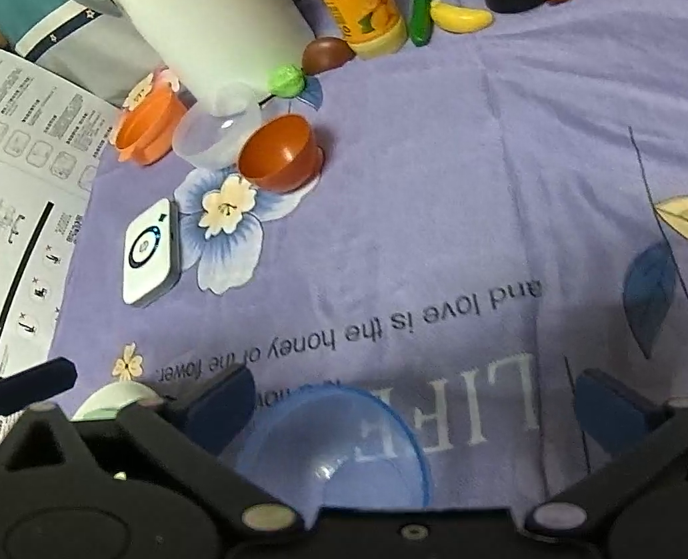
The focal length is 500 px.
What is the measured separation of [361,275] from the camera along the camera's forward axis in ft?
0.99

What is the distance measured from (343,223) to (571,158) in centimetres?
15.3

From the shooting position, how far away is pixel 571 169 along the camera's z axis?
10.35 inches

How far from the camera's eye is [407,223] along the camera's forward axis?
304mm

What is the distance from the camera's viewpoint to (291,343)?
305 mm

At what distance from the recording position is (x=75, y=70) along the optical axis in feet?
2.08

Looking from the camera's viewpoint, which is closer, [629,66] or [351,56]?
[629,66]

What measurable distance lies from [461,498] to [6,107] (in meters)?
0.74

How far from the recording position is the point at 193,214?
42.5cm

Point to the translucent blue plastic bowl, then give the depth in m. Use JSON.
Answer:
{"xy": [341, 446], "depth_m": 0.258}

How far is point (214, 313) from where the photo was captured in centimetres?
35.2

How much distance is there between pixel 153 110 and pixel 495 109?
40.9 centimetres

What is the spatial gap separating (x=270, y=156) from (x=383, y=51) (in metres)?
0.14

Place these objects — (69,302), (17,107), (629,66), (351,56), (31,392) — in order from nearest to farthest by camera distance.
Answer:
1. (31,392)
2. (629,66)
3. (351,56)
4. (69,302)
5. (17,107)

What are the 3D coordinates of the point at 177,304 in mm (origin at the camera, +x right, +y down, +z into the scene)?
(-133, 21, 379)

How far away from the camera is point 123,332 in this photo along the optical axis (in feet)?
1.31

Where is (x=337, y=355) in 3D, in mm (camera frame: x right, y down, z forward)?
(-4, 44, 285)

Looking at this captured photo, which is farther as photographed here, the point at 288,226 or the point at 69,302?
the point at 69,302
